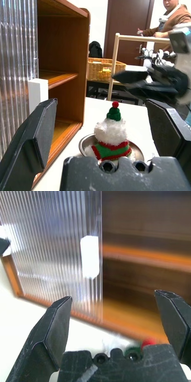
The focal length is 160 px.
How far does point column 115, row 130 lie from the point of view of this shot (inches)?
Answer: 13.1 inches.
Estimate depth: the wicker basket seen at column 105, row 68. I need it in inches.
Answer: 42.7 inches.
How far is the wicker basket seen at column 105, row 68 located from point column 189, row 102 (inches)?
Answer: 32.5 inches.
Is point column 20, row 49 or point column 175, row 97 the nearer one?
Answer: Point column 20, row 49.
